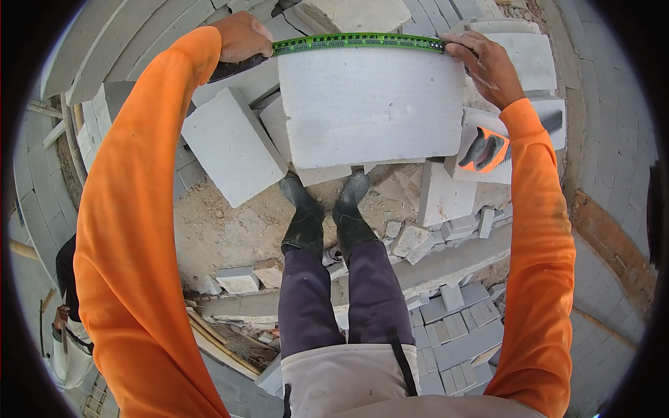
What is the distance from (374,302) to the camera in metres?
0.503

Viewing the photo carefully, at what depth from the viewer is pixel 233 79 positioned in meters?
0.468

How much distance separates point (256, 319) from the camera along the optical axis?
3.888 feet

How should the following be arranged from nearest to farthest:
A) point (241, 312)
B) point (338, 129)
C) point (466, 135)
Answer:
point (338, 129)
point (466, 135)
point (241, 312)

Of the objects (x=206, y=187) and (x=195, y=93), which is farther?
(x=206, y=187)

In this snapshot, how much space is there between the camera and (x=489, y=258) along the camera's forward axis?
108.0 cm

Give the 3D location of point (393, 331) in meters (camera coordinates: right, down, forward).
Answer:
(0.133, 0.274, 0.438)

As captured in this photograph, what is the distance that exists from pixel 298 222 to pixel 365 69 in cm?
64.2

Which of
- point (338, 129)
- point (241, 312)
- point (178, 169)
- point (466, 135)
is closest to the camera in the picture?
point (338, 129)

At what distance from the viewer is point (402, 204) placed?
3.567 ft

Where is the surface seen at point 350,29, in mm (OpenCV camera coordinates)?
(27, -384, 321)

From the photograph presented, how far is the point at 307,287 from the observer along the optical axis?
1.861 ft

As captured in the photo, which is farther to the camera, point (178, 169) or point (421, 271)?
point (421, 271)

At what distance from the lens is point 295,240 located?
72.4 centimetres

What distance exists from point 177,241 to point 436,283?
165.5cm

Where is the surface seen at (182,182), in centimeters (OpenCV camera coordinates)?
(-50.4, -10.5, 56.0)

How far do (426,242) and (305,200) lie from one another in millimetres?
728

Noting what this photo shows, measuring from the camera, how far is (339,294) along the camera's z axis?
3.905ft

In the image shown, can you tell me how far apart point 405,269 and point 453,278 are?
306 mm

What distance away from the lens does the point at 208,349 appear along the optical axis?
43.88 inches

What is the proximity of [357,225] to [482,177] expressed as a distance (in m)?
0.482

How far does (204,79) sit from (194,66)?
0.039 meters

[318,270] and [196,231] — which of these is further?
[196,231]
